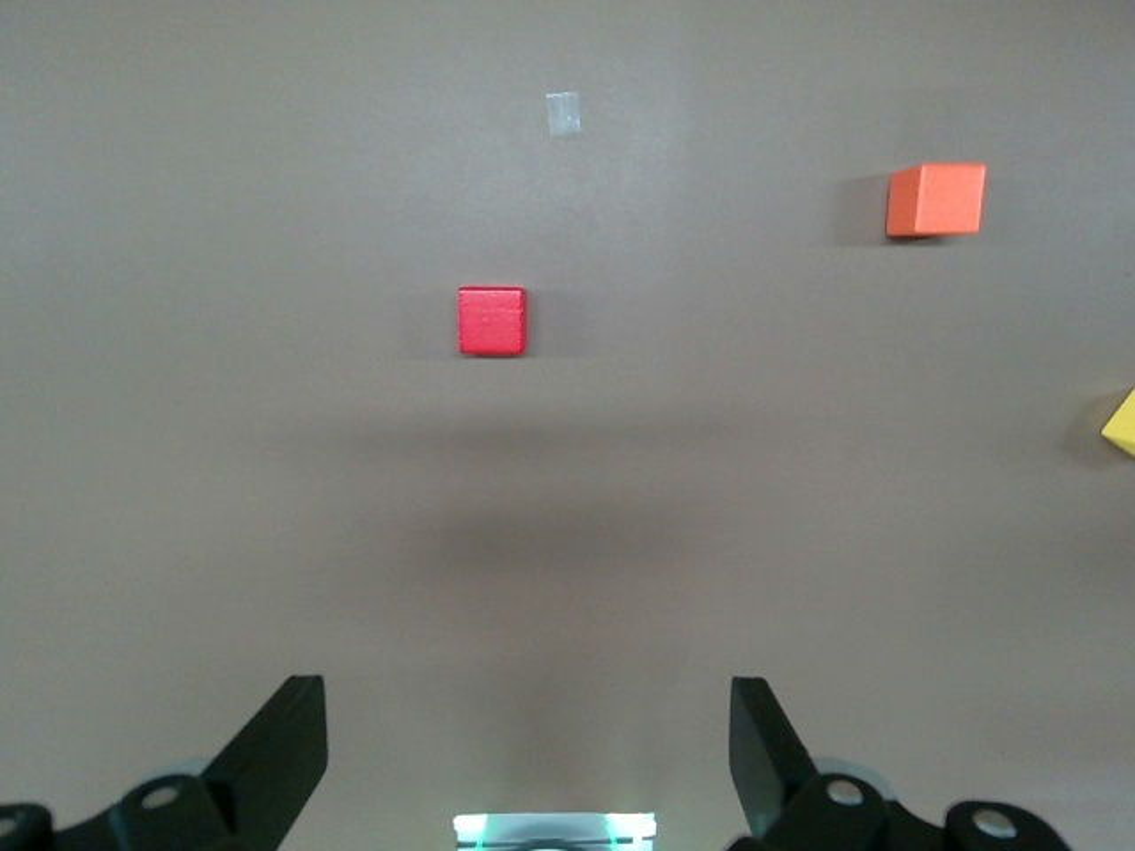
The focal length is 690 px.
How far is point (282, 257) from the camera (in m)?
0.543
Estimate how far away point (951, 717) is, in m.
0.668
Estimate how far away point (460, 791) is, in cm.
66.8
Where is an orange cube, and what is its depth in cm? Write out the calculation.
Location: (935, 195)
Edges: (936, 163), (936, 234)
Apparent span = 234 − 163 = 71 px
True span ≈ 5.0 cm
Depth = focal length × true span / apparent span = 690 × 5.0 / 71 = 48.6 cm
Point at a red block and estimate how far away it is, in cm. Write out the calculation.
Location: (490, 311)
Edges: (492, 286), (492, 355)
Apparent span = 355 − 286 = 69 px
True span ≈ 5.1 cm
Depth = focal length × true span / apparent span = 690 × 5.1 / 69 = 51.0 cm
